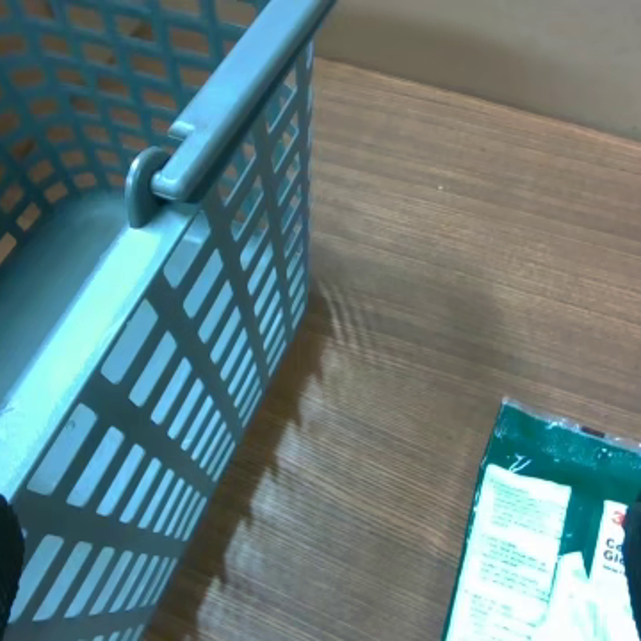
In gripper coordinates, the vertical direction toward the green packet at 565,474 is down.
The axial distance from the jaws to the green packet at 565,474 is 21.0 centimetres.
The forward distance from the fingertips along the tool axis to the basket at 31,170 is 37.1 centimetres.
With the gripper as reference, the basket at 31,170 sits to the left.
